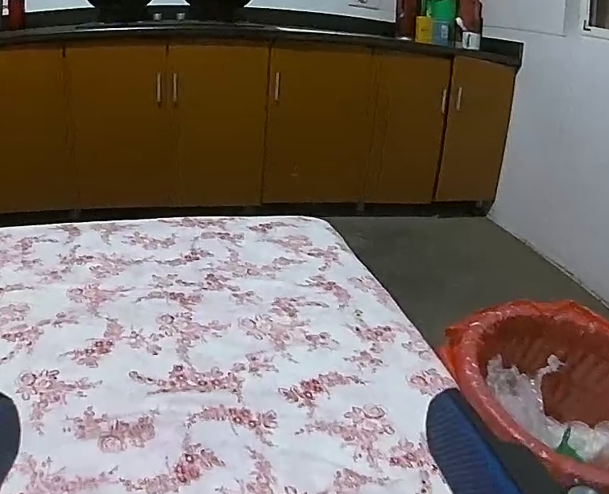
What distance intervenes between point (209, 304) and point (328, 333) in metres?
0.124

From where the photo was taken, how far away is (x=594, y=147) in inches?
66.74

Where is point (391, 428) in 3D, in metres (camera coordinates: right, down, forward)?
(0.069, 0.137, 0.357)

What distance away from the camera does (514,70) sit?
2077mm

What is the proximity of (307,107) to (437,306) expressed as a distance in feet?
2.968

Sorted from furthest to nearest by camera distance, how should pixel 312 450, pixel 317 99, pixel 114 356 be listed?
pixel 317 99
pixel 114 356
pixel 312 450

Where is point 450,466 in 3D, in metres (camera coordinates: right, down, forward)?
(0.037, 0.052, 0.108)

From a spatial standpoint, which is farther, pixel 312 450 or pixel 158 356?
pixel 158 356

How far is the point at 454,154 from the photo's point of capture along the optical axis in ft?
7.120

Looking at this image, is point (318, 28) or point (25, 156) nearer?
point (25, 156)

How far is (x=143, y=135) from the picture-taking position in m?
1.750

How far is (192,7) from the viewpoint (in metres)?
1.867

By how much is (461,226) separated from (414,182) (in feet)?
1.022

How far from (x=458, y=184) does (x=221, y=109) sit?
1150 mm

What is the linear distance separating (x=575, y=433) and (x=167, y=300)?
468 millimetres

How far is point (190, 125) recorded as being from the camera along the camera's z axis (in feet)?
5.874

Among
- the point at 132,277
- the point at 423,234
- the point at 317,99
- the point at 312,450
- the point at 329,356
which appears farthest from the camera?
the point at 423,234

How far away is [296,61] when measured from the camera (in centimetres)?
179.8

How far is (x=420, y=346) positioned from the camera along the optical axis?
18.16 inches

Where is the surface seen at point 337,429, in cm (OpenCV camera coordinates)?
(2.8, 13.5, 35.2)

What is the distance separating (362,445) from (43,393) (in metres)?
0.249

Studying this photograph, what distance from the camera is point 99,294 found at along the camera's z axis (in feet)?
1.584

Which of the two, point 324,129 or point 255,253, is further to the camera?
point 324,129
